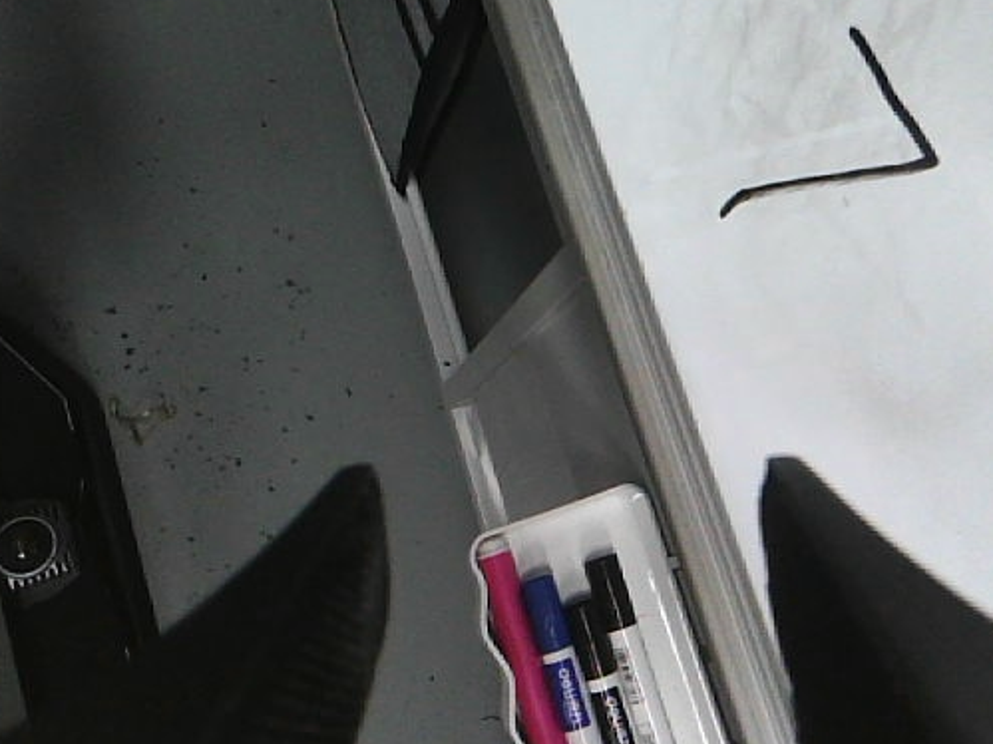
gripper lateral delta to the black marker @ (595, 653) (centimeters; positive means right): 0.8
Own-frame vertical gripper shift toward the black marker @ (595, 653): down
fingers to the black marker @ (595, 653) forward along the gripper's pointing direction (centimeters): 24.0
